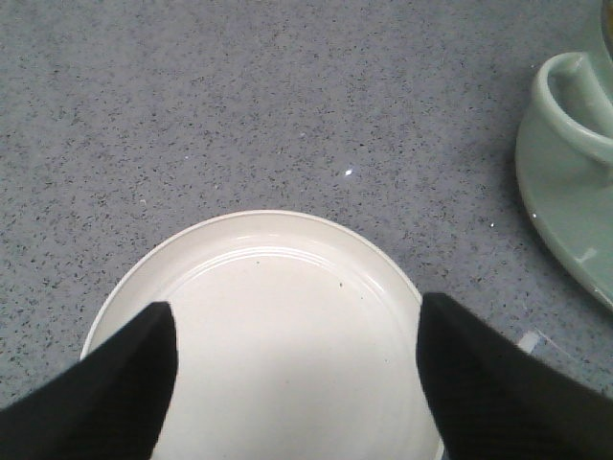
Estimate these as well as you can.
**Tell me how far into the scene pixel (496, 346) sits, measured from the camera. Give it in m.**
The depth is 0.092 metres.

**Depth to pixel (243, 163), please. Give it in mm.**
365 millimetres from the camera.

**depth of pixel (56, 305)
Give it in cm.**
That's 30.1 centimetres.

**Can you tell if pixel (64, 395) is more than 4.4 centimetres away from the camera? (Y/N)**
Y

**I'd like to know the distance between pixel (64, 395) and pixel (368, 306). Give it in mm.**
Just about 232 millimetres.

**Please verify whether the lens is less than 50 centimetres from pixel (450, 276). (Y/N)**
Y

